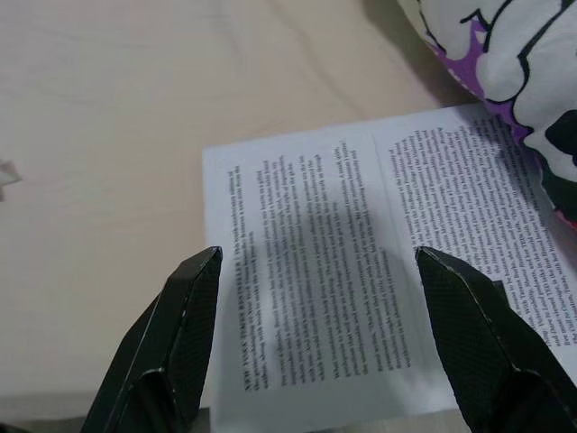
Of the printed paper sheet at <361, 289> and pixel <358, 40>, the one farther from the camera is pixel <358, 40>.
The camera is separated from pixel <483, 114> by 18.6 centimetres.
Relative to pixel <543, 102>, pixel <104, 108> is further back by 7.0 centimetres.
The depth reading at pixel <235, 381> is 16.0 centimetres.
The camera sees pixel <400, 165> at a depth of 17.8 centimetres.
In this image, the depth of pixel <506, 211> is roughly 16.5 centimetres.
